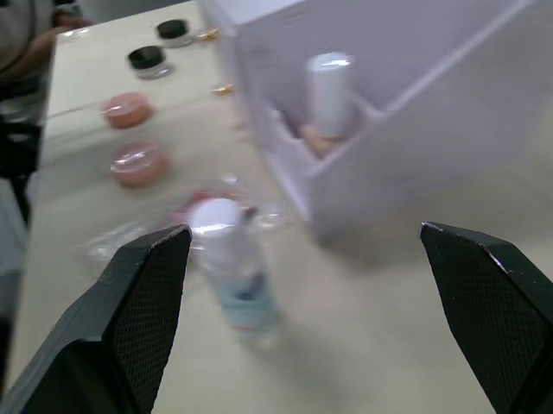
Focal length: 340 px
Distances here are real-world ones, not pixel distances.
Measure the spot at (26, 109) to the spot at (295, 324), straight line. Straight line: 41.4 inches.
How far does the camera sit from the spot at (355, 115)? Approximately 8.1 inches.
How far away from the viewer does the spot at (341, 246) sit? About 9.8 inches.
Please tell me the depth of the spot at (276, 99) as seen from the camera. The spot at (276, 99) sits about 11.4 inches away.
